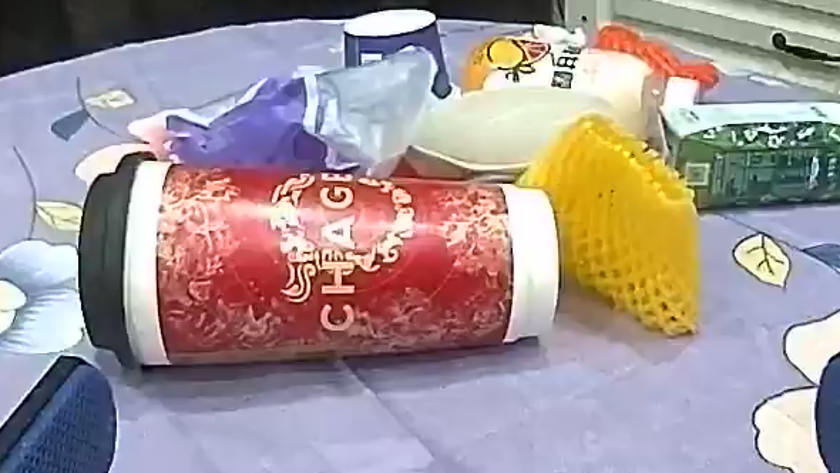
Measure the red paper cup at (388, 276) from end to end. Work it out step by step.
True span ≈ 18.0 cm
Opposite edges: (80, 256), (557, 288)
Span in pixels = √((557 - 80)² + (288 - 256)²) = 478 px
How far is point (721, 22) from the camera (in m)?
1.055
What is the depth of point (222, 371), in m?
0.334
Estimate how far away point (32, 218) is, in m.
0.456
